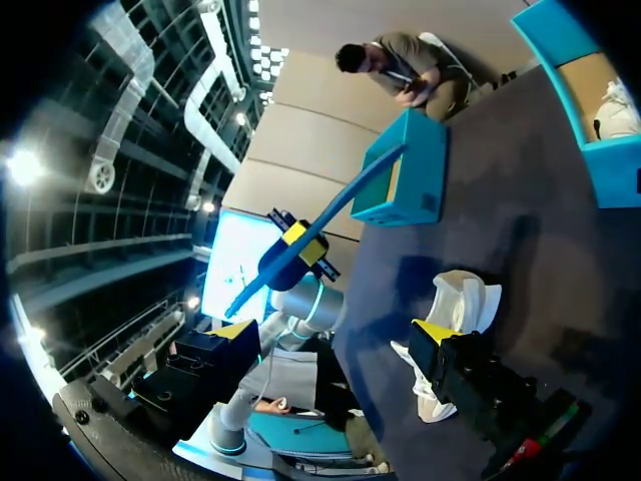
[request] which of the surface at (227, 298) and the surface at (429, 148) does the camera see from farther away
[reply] The surface at (227, 298).
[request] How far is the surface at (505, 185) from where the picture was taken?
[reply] 29.2 cm.
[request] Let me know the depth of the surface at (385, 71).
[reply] 93.2 cm.
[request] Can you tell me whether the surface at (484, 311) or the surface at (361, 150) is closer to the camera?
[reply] The surface at (484, 311).
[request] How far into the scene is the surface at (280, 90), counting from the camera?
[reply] 200.0 cm.
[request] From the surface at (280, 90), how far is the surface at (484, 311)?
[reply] 279.9 cm.
